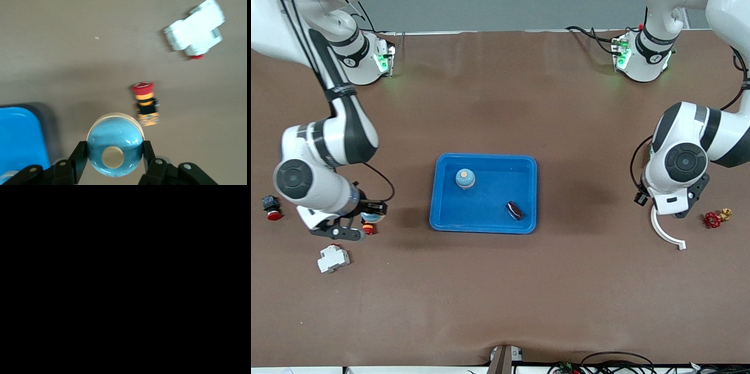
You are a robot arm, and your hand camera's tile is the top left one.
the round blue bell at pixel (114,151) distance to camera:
13 cm
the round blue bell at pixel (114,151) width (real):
5 cm
